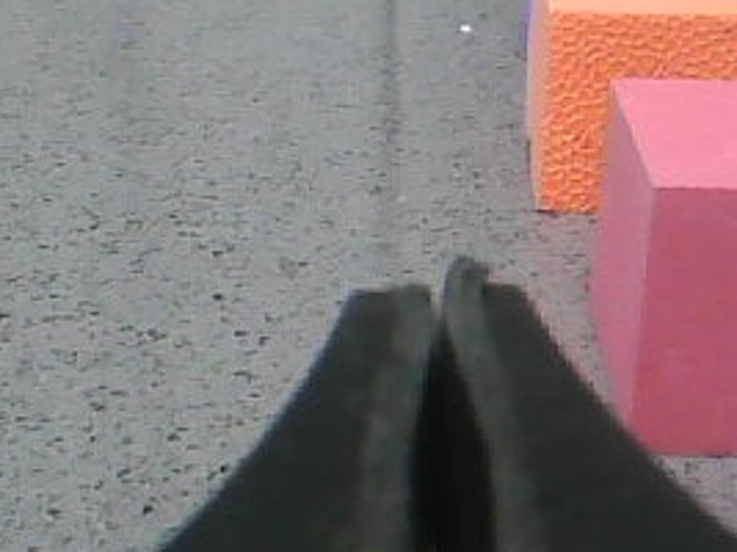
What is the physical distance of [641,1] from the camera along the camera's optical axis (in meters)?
0.36

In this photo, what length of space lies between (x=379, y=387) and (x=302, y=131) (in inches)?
13.29

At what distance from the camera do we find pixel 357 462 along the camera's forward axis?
8.9 centimetres

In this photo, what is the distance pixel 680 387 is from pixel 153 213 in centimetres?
16.3

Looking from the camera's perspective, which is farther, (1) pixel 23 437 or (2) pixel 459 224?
(2) pixel 459 224

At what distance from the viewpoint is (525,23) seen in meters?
0.53

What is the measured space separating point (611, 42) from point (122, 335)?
5.74 inches

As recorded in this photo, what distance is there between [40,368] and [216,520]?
9.33 inches

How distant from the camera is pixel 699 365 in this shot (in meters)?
0.28

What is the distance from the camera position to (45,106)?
45.1cm

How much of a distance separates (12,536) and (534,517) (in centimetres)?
19.8

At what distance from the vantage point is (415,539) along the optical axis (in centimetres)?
9.1

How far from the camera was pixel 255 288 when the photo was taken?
1.121ft

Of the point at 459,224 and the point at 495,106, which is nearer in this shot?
the point at 459,224

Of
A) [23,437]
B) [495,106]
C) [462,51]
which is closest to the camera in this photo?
[23,437]

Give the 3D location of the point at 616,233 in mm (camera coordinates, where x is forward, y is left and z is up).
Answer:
(299, -55, 9)

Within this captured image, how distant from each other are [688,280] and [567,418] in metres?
0.18

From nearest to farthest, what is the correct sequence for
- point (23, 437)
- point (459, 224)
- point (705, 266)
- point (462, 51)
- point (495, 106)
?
point (705, 266) → point (23, 437) → point (459, 224) → point (495, 106) → point (462, 51)

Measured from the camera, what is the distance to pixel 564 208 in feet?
1.24

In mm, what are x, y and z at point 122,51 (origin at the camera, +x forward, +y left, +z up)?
(499, 91, 83)

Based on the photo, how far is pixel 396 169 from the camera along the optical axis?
405 millimetres

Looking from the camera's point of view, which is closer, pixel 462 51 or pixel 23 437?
pixel 23 437

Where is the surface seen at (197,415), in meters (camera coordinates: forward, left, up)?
(0.295, 0.036, -0.029)
